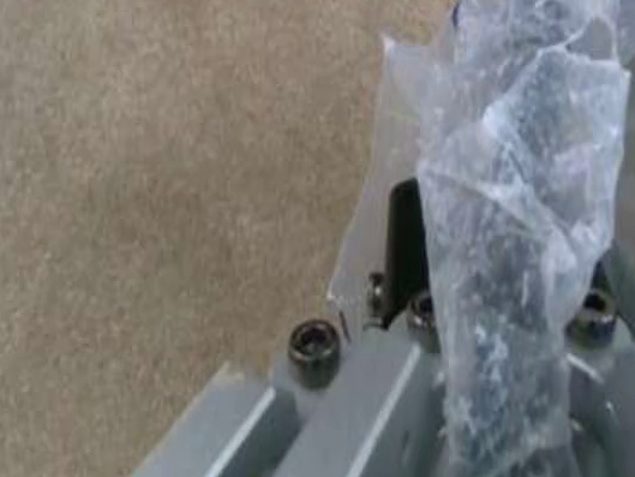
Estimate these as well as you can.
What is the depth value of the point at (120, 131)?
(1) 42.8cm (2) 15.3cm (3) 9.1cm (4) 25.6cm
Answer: 1
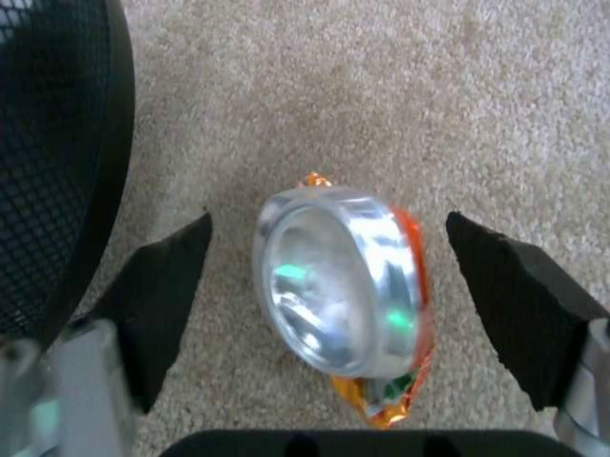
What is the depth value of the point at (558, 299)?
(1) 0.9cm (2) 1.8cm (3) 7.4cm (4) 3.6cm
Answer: 3
